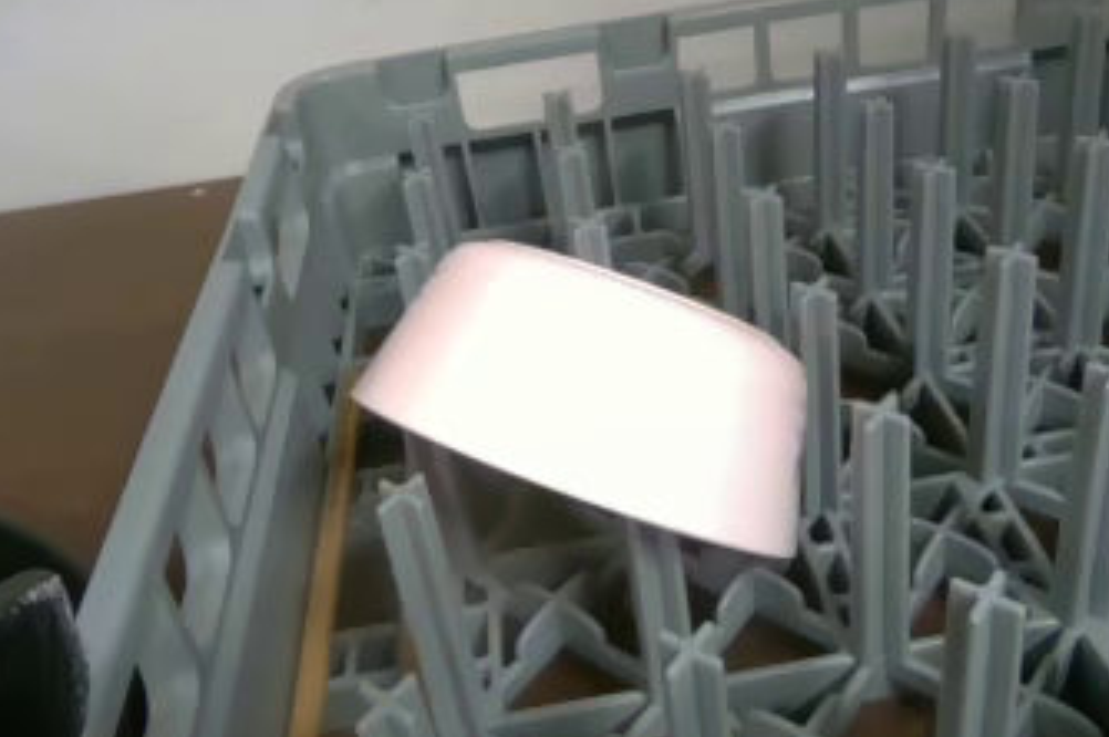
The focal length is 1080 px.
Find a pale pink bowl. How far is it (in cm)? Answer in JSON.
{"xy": [576, 376], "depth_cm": 23.6}
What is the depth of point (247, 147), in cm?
62.8
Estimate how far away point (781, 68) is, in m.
0.489
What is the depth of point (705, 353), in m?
0.245
